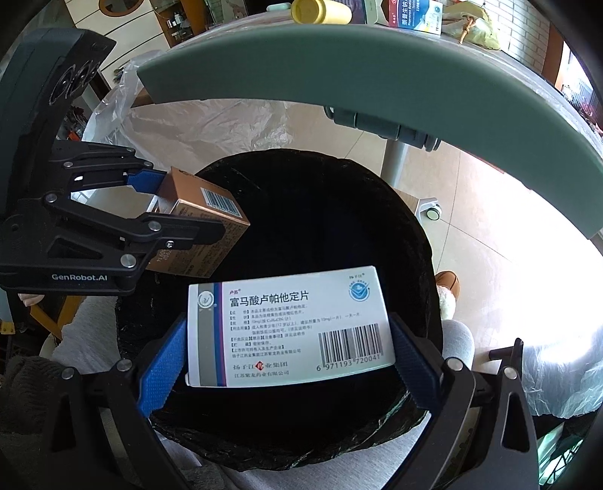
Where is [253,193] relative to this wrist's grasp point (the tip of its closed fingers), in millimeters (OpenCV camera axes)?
(-36, -92, 80)

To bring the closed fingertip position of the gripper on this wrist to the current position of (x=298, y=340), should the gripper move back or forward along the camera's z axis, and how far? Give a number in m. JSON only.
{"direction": "back", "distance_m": 0.034}

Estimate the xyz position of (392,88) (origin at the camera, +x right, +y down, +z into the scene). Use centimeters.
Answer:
(3.8, -6.1, 6.4)

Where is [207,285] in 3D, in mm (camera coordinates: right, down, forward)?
(-40, 15, 107)

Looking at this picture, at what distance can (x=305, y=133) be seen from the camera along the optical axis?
1.197m

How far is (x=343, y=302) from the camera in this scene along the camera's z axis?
4.03 inches

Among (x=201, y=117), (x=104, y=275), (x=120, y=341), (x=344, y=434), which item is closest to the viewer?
(x=104, y=275)

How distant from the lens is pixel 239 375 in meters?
0.089

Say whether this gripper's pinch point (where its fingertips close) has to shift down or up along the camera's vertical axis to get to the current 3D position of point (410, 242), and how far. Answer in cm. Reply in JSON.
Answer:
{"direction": "up", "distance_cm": 4.4}

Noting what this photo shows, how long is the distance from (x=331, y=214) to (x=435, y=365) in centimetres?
14.9

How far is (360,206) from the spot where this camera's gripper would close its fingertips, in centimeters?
9.9

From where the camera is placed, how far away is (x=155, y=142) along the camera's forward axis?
0.336 meters

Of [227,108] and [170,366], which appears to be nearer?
[170,366]

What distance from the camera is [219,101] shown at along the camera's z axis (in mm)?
397

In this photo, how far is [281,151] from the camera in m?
0.181

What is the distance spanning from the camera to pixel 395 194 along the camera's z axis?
14.7 cm

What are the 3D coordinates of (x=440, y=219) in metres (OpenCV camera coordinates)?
(0.671, -0.155, 0.876)

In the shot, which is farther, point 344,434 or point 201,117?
point 201,117

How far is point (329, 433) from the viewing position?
0.101 meters

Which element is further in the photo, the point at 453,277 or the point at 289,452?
the point at 453,277

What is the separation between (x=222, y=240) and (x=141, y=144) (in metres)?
0.308

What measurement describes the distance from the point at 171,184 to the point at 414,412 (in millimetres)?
199

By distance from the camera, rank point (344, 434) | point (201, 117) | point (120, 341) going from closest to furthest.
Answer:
1. point (344, 434)
2. point (120, 341)
3. point (201, 117)

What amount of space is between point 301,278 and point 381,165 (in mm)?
1119

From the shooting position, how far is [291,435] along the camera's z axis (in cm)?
10.9

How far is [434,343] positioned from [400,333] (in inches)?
1.45
